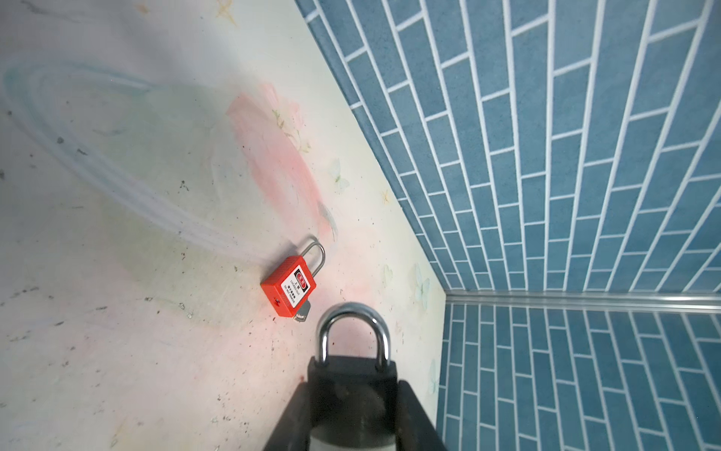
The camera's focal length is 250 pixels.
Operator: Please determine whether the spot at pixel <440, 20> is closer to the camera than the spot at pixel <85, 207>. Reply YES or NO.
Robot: NO
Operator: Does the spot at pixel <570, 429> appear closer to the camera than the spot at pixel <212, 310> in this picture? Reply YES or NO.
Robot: NO
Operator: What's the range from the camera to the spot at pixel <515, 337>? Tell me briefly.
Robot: Close to 27.6 inches.
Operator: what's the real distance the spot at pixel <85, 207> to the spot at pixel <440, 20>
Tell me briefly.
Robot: I'd say 15.5 inches.
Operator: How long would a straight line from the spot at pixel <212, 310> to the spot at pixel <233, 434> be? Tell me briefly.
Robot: It's about 3.9 inches.
